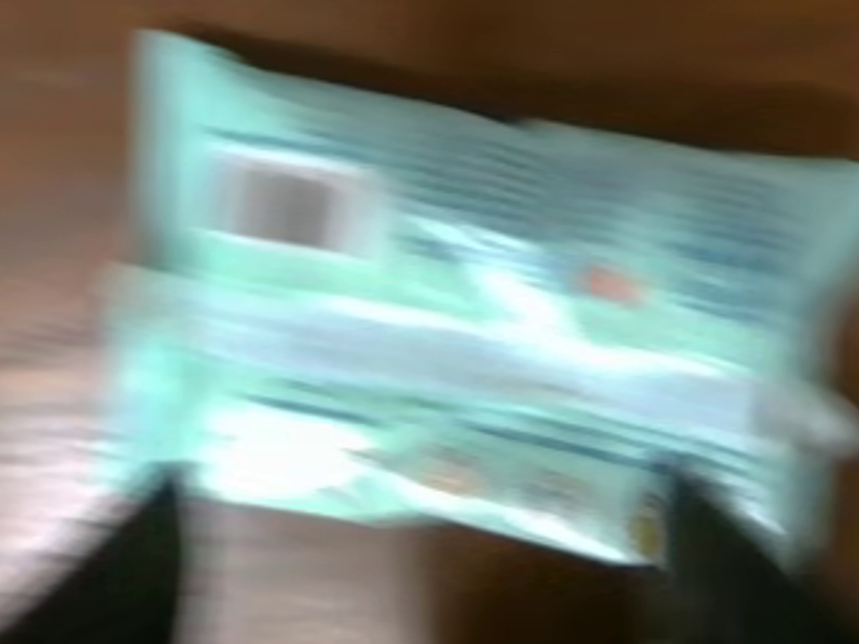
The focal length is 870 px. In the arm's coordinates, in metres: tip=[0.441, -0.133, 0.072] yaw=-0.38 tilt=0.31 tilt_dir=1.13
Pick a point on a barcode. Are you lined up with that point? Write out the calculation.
Barcode: at (296, 205)
Going straight down, the gripper lands at: (404, 381)
Gap right in the image ≈ -0.019 m
Gap up in the image ≈ 0.030 m
Image right, in the arm's axes = (cos(yaw), sin(yaw)) = (cos(-0.38), sin(-0.38)) = (0.929, -0.371)
Image up, in the arm's axes = (-sin(yaw), cos(yaw)) = (0.371, 0.929)
Move = gap right * image right + gap up * image up = -0.019 * (0.929, -0.371) + 0.030 * (0.371, 0.929) = (-0.007, 0.035) m
Target = tip + move = (0.441, -0.133) + (-0.007, 0.035) = (0.434, -0.098) m
Length of the move = sqrt((-0.007)^2 + 0.035^2) = 0.036 m
Lined up (within 0.02 m)? 0.036 >= 0.02, so no
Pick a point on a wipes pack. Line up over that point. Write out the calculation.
Wipes pack: at (468, 312)
Going straight down, the gripper lands at: (404, 381)
Gap right in the image ≈ 0.010 m
Gap up in the image ≈ 0.012 m
Image right, in the arm's axes = (cos(yaw), sin(yaw)) = (cos(-0.38), sin(-0.38)) = (0.929, -0.371)
Image up, in the arm's axes = (-sin(yaw), cos(yaw)) = (0.371, 0.929)
Move = gap right * image right + gap up * image up = 0.010 * (0.929, -0.371) + 0.012 * (0.371, 0.929) = (0.014, 0.007) m
Target = tip + move = (0.441, -0.133) + (0.014, 0.007) = (0.455, -0.126) m
Length of the move = sqrt(0.014^2 + 0.007^2) = 0.016 m
Lined up before the move (within 0.02 m)? 0.016 < 0.02, so yes
